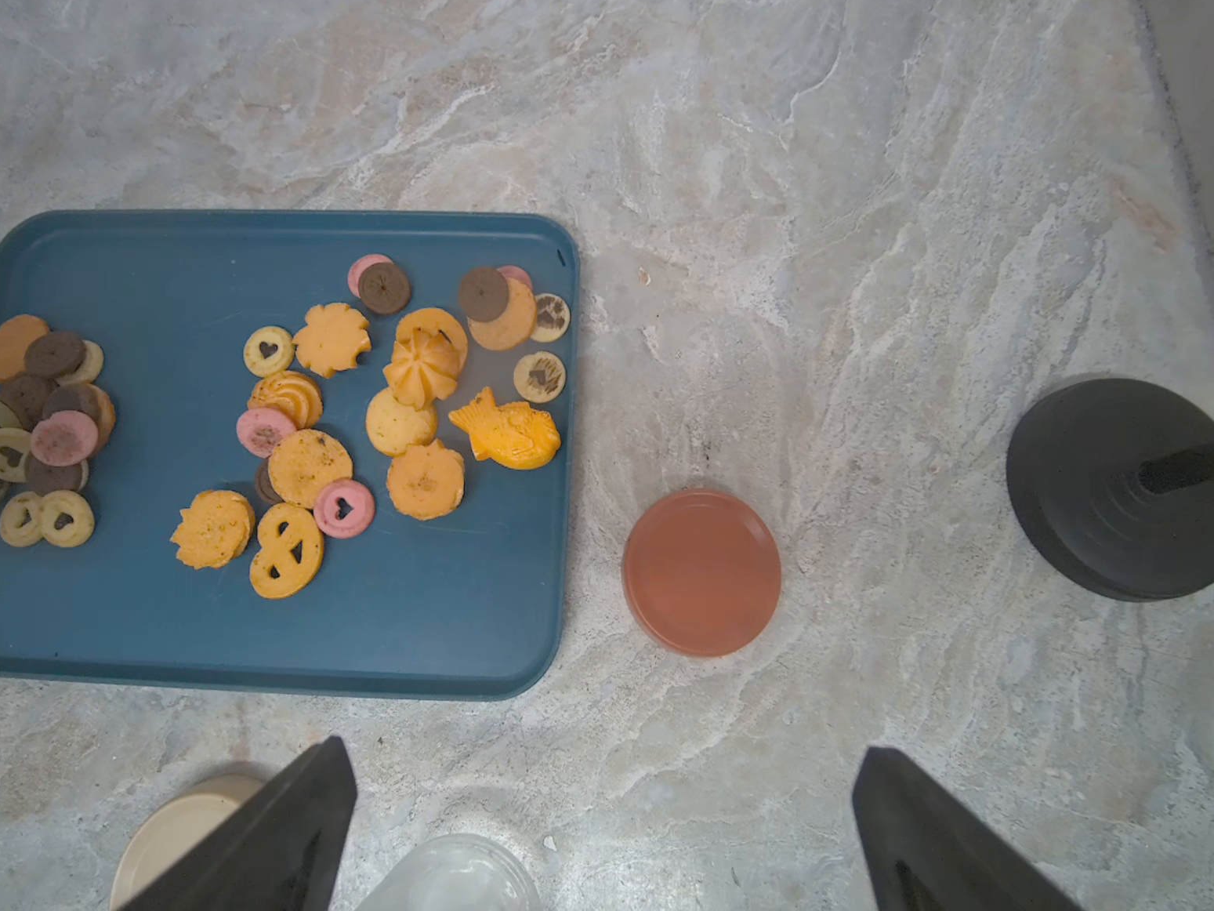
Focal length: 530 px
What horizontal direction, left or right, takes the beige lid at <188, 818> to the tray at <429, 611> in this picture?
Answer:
Right.
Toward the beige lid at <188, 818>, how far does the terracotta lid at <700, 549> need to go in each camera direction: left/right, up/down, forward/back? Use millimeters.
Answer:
Left: 263 mm, down: 126 mm and back: 10 mm.
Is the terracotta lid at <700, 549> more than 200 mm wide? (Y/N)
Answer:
N.
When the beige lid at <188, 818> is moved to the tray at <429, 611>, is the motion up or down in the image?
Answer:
Up.
